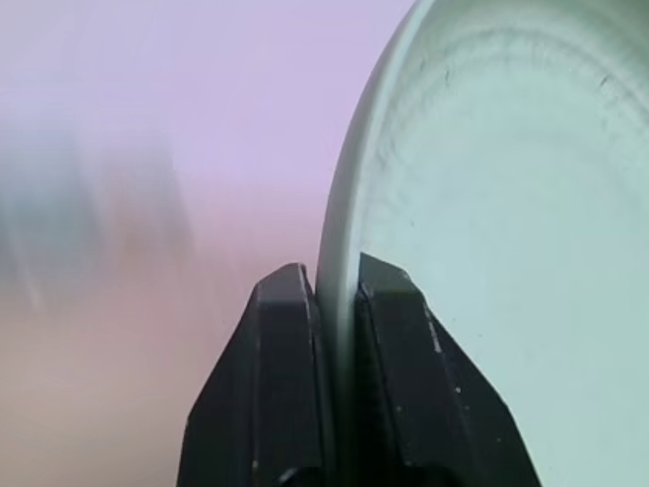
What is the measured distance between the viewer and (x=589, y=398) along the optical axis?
0.15 meters

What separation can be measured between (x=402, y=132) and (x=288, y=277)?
0.06 m

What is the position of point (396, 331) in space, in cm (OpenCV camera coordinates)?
(0.8, 1.1, 7.3)

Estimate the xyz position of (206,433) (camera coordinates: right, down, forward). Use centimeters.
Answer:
(-1.3, 2.0, 6.3)

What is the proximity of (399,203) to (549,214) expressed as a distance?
4.8 cm

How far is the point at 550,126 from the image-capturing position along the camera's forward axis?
158mm

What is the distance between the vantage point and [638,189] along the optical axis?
0.18m

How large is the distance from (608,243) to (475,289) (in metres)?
0.05

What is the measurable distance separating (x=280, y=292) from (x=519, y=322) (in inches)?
3.21

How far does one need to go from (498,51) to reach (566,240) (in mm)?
49

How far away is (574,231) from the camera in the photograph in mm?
159

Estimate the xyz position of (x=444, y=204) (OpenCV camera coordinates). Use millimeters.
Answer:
(25, -8, 134)

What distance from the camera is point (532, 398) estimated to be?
0.457 ft

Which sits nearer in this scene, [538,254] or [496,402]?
[496,402]

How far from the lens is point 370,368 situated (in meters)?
0.07

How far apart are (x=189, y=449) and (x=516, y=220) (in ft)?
0.34

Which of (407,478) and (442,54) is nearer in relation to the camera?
(407,478)

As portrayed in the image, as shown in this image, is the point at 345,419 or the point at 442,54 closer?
the point at 345,419

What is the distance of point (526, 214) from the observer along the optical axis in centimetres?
14.7

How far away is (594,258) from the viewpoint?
0.16 metres

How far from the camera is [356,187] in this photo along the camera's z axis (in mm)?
81
